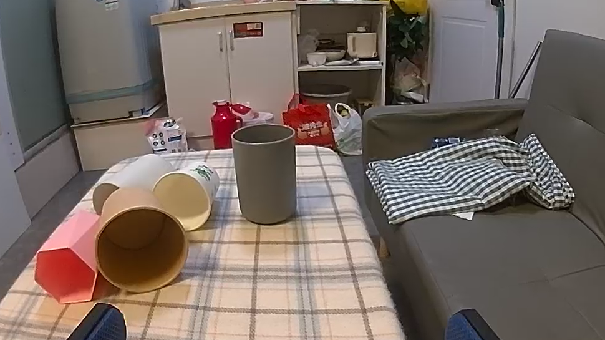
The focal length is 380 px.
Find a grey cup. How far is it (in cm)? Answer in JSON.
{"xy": [264, 173], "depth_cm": 41.7}
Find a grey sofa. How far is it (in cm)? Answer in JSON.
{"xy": [600, 228], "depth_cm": 68.1}
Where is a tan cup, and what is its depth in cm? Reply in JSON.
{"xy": [141, 241], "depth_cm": 38.8}
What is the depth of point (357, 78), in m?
2.120
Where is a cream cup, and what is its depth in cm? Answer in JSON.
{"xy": [188, 194], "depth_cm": 43.4}
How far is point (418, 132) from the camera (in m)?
1.097
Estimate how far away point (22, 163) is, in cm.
146.8
